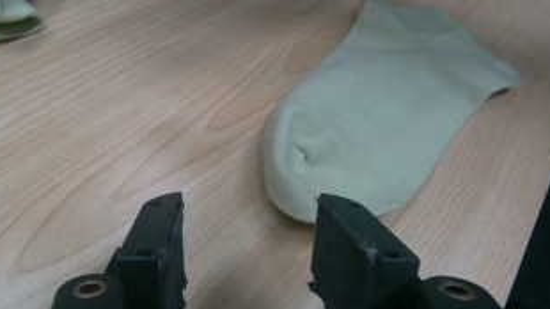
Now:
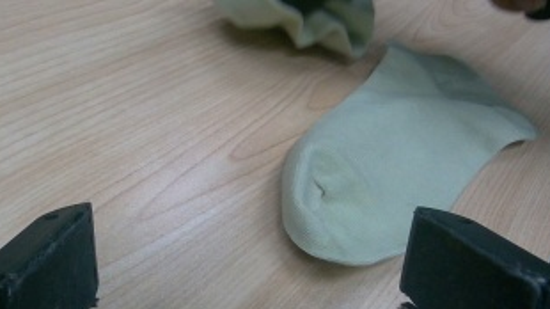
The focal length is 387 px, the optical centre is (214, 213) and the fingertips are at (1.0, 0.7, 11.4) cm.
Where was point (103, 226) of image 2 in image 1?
[80, 207]
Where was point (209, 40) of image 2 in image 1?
[177, 10]
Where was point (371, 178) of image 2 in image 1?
[354, 137]
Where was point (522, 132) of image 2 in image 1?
[506, 80]
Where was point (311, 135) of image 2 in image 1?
[290, 99]
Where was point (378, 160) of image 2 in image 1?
[361, 119]
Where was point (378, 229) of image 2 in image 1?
[365, 189]
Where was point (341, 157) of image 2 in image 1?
[322, 118]
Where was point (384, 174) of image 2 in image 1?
[367, 133]
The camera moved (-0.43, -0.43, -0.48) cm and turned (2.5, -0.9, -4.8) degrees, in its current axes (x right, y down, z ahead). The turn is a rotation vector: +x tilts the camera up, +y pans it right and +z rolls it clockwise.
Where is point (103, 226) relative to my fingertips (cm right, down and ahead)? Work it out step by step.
Match in image 1: (80, 207)
Lens distortion: small
With the camera's turn undone = (80, 207) rotated by (-2.5, 0.9, 4.8) degrees = (87, 213)
Disparity in x = 87 - 103 = -16 px
Pixels from centre = 87 - 214 = -127 px
Depth = (focal length * move right - pixels from centre * move ahead) / disparity = (387 * (-0.43) - (-127) * (-0.48)) / (-16) = (-166.41 - 60.96) / (-16) = -227.37 / (-16) = 14.2 cm
Right of the camera = (x - centre x) * depth / focal length = (103 - 214) * 14.2 / 387 = -4.1 cm
Down from the camera = (y - centre y) * depth / focal length = (226 - 213) * 14.2 / 387 = 0.5 cm
Offset = (right, down, depth) - fingertips = (-4.1, 0.5, 14.2) - (1.0, 0.7, 11.4) = (-5.1, -0.2, 2.8) cm
Would the fingertips close on that exact spot? no
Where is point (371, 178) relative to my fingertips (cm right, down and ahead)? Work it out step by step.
Match in image 1: (354, 137)
Lens distortion: small
With the camera's turn undone = (354, 137) rotated by (-2.5, 0.9, 4.8) degrees = (365, 166)
Disparity in y = 166 - 178 = -12 px
Pixels from centre = 166 - 213 = -47 px
Depth = (focal length * move down - pixels from centre * move ahead) / disparity = (387 * (-0.43) - (-47) * (-0.48)) / (-12) = (-166.41 - 22.56) / (-12) = -188.97 / (-12) = 15.7 cm
Right of the camera = (x - centre x) * depth / focal length = (371 - 214) * 15.7 / 387 = 6.4 cm
Down from the camera = (y - centre y) * depth / focal length = (178 - 213) * 15.7 / 387 = -1.4 cm
Offset = (right, down, depth) - fingertips = (6.4, -1.4, 15.7) - (1.0, 0.7, 11.4) = (5.4, -2.1, 4.3) cm
Would the fingertips close on that exact spot? no
